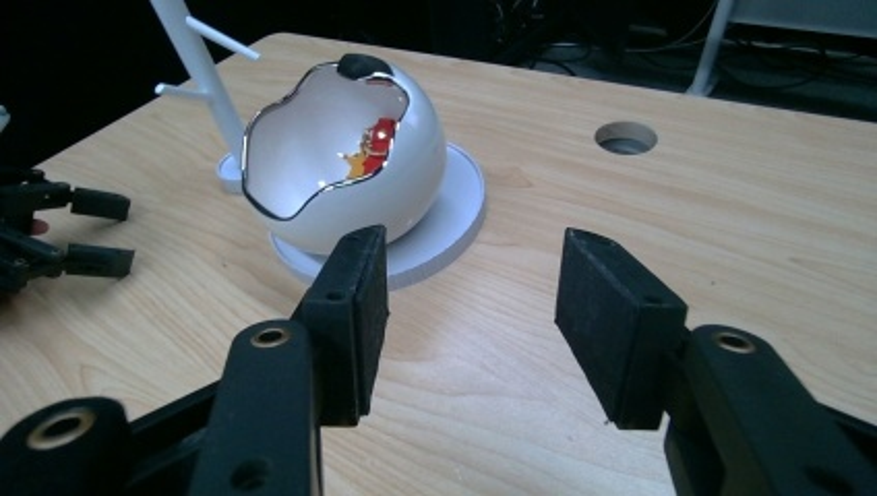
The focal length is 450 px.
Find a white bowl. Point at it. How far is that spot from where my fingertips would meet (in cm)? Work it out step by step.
Where the fingertips would meet: at (473, 273), depth ~ 11.2 cm
White bowl: at (342, 162), depth ~ 34.8 cm
Forward = object depth - fingertip depth = 34.8 - 11.2 = 23.6 cm
Right of the fingertips ~ -8.3 cm
Down from the fingertips ~ -7.3 cm
Total distance = sqrt(forward**2 + right**2 + down**2) = sqrt(23.6**2 + (-8.3)**2 + (-7.3)**2) = 26.1 cm
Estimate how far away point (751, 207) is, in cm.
30.5
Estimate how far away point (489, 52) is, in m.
1.610
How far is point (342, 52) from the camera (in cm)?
58.1
